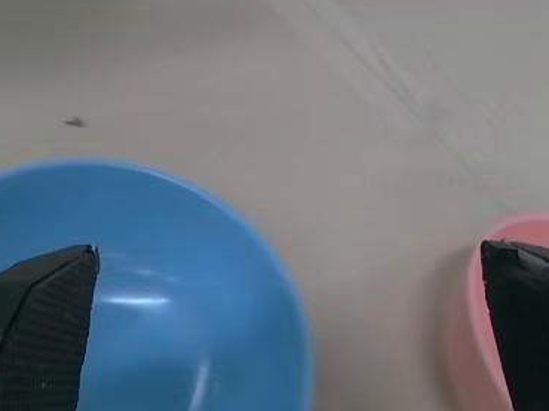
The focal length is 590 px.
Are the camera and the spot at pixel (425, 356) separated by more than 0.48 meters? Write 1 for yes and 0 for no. 0
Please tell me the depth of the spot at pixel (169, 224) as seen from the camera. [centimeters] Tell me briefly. The depth of the spot at pixel (169, 224) is 22.1 centimeters.
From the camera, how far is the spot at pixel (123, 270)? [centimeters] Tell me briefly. The spot at pixel (123, 270) sits 22.5 centimeters from the camera.
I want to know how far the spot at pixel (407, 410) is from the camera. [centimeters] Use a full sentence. The range from the camera to the spot at pixel (407, 410) is 25.2 centimeters.
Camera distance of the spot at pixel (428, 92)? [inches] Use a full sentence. The z-distance from the camera to the spot at pixel (428, 92) is 16.6 inches.
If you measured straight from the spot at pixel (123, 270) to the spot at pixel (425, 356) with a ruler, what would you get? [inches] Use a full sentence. The 3D distance between the spot at pixel (123, 270) and the spot at pixel (425, 356) comes to 5.6 inches.
